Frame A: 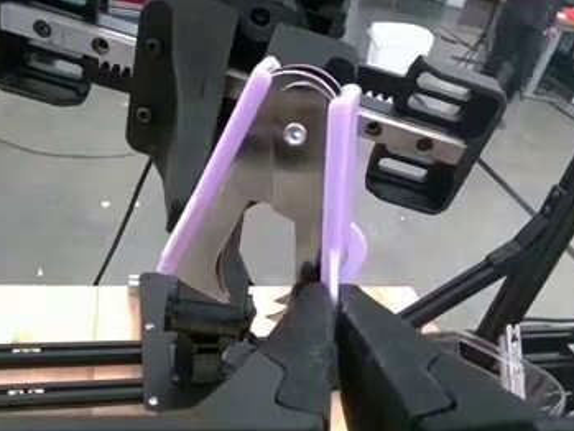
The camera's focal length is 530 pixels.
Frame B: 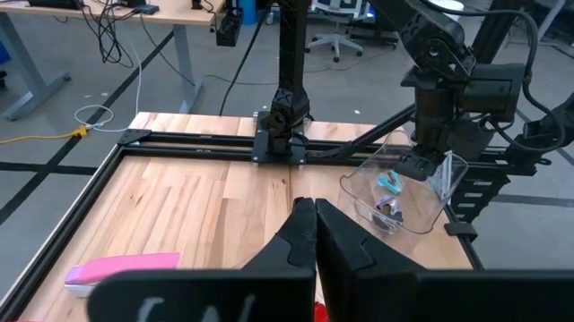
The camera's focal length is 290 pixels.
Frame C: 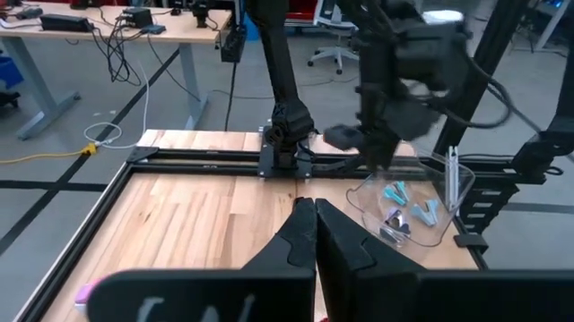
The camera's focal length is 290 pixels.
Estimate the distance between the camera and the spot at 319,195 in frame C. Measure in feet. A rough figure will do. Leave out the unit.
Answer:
2
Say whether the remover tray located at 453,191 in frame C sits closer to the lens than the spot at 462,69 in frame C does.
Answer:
no
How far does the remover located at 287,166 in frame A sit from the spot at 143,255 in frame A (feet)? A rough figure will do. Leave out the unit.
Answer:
7
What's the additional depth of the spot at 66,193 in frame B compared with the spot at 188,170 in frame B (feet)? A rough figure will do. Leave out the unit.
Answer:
3
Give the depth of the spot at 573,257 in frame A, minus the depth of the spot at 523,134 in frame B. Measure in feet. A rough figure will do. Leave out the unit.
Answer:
7
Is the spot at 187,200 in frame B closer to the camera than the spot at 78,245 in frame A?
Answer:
yes
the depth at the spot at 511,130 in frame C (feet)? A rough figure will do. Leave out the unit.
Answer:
8
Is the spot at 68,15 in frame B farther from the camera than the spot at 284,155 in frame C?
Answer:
yes
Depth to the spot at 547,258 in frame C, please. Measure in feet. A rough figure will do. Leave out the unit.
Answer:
5
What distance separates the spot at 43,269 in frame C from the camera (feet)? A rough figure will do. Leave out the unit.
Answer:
5
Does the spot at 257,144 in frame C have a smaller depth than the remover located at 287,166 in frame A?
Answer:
no
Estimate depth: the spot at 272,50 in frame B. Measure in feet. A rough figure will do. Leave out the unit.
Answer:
11
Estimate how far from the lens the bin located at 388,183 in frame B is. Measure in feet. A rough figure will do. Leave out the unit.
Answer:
2
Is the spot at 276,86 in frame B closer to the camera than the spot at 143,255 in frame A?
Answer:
no
